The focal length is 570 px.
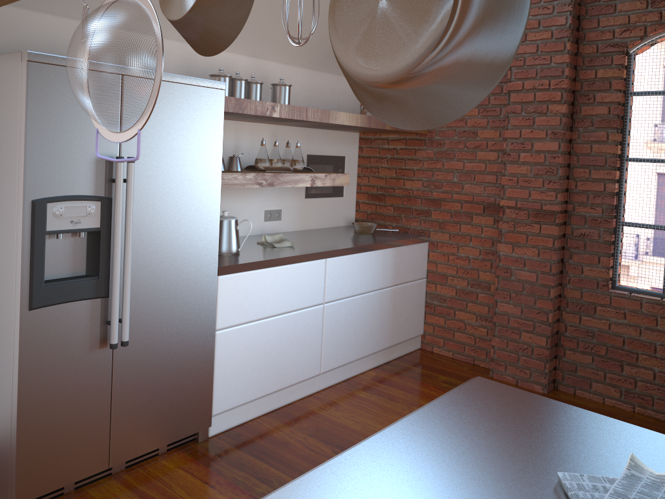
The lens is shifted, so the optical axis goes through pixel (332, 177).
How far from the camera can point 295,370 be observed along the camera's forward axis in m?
3.28

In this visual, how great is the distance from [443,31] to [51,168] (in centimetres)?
200

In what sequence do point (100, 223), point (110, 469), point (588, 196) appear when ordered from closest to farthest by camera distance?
point (100, 223) < point (110, 469) < point (588, 196)

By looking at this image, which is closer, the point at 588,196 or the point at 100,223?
the point at 100,223

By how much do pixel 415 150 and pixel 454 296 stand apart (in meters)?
1.13

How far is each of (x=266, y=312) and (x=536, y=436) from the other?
6.86 feet

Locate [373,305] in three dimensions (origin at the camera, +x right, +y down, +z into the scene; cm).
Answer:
(28, 86, 383)

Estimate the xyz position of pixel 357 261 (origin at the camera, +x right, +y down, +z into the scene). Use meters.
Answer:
(0.16, 0.54, 3.66)

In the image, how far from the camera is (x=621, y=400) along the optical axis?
3456 millimetres

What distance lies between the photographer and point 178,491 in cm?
240

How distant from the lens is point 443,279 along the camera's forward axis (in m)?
4.23

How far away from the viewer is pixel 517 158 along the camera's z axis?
12.2 ft

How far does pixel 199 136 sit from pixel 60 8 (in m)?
0.97

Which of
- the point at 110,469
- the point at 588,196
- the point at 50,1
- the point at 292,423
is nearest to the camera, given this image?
the point at 110,469

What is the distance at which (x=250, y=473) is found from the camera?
2.56m

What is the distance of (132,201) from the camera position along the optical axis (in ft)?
7.77

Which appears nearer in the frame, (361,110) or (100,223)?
(100,223)

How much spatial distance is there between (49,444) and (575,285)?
119 inches

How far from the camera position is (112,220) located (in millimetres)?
2367

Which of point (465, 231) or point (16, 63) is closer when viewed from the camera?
point (16, 63)

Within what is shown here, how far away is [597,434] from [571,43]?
2.89 meters

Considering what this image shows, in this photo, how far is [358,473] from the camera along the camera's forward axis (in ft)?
3.22

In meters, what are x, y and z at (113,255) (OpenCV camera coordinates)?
(-0.89, 0.32, 2.33)
